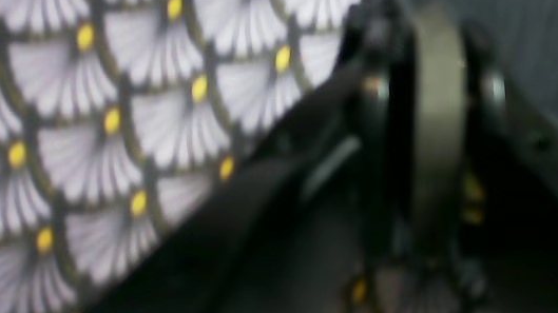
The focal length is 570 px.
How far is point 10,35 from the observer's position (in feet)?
0.642

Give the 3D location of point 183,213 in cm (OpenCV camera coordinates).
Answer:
(-2.9, 1.7, 19.9)

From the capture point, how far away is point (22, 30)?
0.196 metres

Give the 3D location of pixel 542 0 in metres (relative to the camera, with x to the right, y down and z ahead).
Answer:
(0.095, -0.056, 0.189)

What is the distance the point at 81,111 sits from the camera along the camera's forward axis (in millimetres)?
197

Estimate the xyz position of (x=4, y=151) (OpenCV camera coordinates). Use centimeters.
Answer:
(-8.0, -0.3, 19.9)

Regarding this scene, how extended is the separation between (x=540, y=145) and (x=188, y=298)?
5.2 cm

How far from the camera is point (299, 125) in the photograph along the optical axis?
9.1 cm

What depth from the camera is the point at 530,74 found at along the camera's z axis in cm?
19.2

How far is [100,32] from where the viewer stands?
0.639ft

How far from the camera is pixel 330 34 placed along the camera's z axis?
193 mm

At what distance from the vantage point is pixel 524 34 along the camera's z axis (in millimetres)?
191

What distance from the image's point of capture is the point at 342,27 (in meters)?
0.191

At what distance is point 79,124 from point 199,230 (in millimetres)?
136
